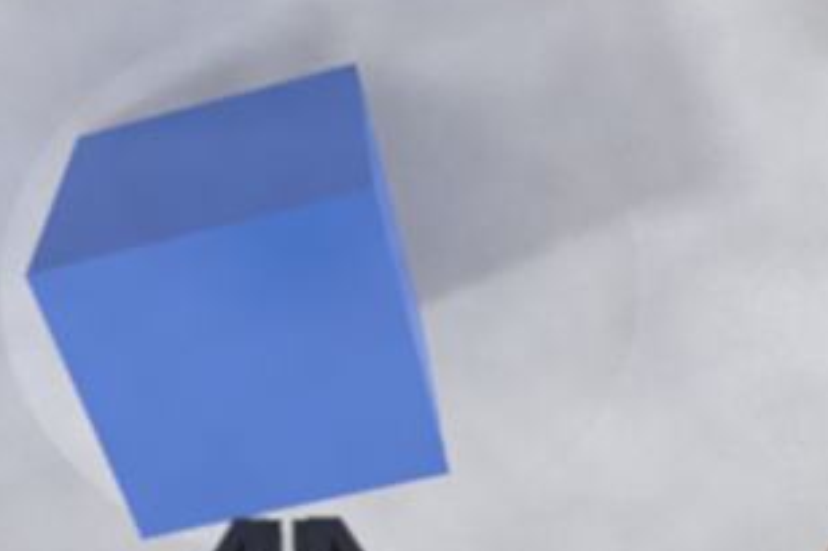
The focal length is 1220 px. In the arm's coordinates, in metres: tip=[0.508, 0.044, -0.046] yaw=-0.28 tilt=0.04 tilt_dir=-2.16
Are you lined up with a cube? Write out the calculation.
Cube: pixel (240, 307)
Going straight down, the gripper lands at: (287, 395)
Error right in the picture ≈ -0.006 m
Error up in the picture ≈ 0.015 m
Picture right, in the arm's axes = (cos(yaw), sin(yaw)) = (cos(-0.28), sin(-0.28)) = (0.961, -0.276)
Picture up, in the arm's axes = (-sin(yaw), cos(yaw)) = (0.276, 0.961)
Move = error right · picture right + error up · picture up = -0.006 · (0.961, -0.276) + 0.015 · (0.276, 0.961) = (-0.002, 0.016) m
Goal = tip + move = (0.508, 0.044) + (-0.002, 0.016) = (0.506, 0.060) m
Distance to move = √((-0.002)² + 0.016²) = 0.016 m
Lined up (within 0.02 m)? 0.016 < 0.02, so yes
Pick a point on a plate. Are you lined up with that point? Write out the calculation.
Plate: pixel (549, 170)
Going straight down, the gripper lands at: (287, 395)
Error right in the picture ≈ 0.043 m
Error up in the picture ≈ 0.012 m
Picture right, in the arm's axes = (cos(yaw), sin(yaw)) = (cos(-0.28), sin(-0.28)) = (0.961, -0.276)
Picture up, in the arm's axes = (-sin(yaw), cos(yaw)) = (0.276, 0.961)
Move = error right · picture right + error up · picture up = 0.043 · (0.961, -0.276) + 0.012 · (0.276, 0.961) = (0.045, 0.000) m
Goal = tip + move = (0.508, 0.044) + (0.045, 0.000) = (0.553, 0.044) m
Distance to move = √(0.045² + 0.000²) = 0.045 m
Lined up (within 0.02 m)? 0.045 ≥ 0.02, so no
